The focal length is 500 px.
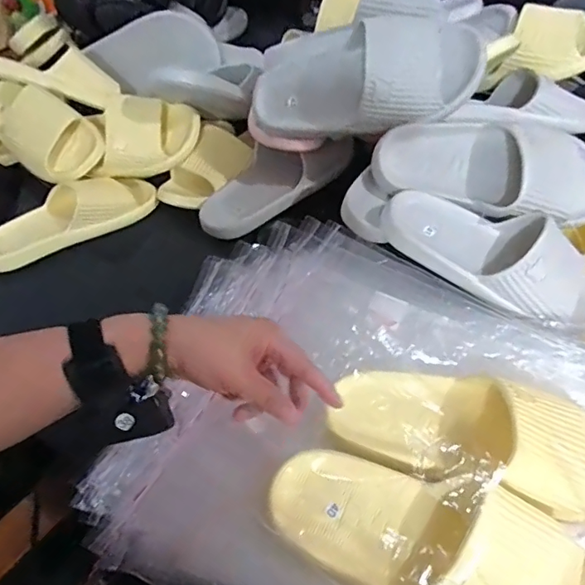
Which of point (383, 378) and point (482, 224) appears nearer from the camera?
point (383, 378)

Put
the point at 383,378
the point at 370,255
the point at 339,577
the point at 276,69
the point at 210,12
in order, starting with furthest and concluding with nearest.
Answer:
1. the point at 210,12
2. the point at 276,69
3. the point at 370,255
4. the point at 383,378
5. the point at 339,577

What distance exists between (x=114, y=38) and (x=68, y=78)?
10.5cm

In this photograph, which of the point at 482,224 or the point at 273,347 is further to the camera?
the point at 482,224

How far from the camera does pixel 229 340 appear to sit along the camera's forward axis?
378mm

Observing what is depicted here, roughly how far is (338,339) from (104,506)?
25.4 centimetres

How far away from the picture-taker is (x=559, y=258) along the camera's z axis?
1.654 feet

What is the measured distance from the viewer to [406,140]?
23.16 inches

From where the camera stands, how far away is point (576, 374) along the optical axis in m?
0.44

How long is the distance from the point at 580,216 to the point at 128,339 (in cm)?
51.0

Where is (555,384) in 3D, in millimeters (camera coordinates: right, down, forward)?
(247, 87, 445)

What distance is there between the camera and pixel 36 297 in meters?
0.70

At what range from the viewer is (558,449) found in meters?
0.37

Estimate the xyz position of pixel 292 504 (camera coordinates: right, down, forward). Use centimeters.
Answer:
(0.0, 16.4, 37.2)

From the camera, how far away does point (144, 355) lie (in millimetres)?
364

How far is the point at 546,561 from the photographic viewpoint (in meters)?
0.32

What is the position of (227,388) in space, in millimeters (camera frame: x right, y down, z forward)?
(-49, 74, 379)

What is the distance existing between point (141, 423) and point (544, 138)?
1.646 ft

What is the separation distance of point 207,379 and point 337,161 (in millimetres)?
443

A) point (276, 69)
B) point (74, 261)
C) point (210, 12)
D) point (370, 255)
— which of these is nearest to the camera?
point (370, 255)

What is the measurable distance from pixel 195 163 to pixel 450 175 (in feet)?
1.20

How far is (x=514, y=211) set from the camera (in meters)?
0.54

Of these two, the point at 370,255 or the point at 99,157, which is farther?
the point at 99,157
